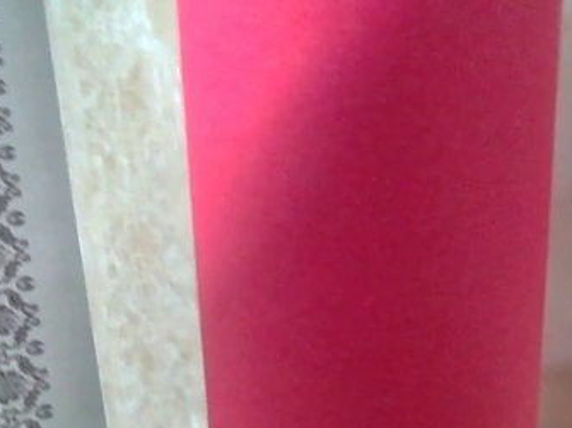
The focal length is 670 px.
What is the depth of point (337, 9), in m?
0.060
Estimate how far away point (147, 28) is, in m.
0.365
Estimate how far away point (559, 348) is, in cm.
15.9
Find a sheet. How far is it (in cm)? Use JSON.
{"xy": [373, 191], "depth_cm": 6.3}
